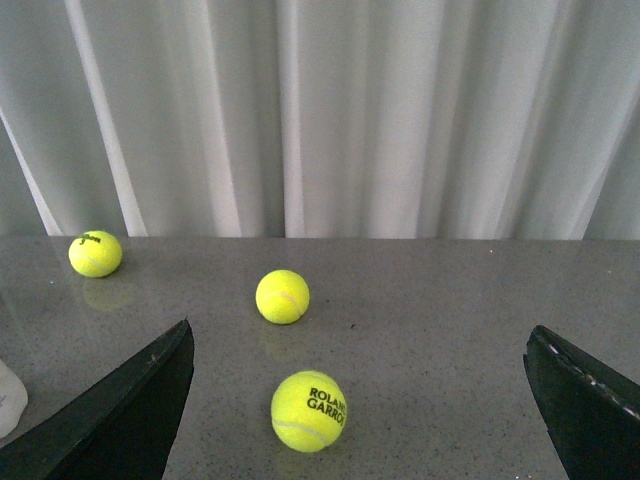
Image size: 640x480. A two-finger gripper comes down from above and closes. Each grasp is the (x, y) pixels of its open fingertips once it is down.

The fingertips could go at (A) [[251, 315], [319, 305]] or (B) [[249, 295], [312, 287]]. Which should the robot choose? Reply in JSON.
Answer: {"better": "B", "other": "slips"}

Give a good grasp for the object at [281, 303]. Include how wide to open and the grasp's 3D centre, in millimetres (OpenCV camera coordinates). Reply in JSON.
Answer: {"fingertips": [[256, 311], [312, 290]], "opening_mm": 80, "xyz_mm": [-43, 70, 502]}

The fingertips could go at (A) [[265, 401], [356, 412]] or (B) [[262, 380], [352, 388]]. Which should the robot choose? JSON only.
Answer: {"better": "A", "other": "slips"}

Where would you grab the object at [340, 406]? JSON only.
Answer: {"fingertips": [[259, 415], [358, 413]]}

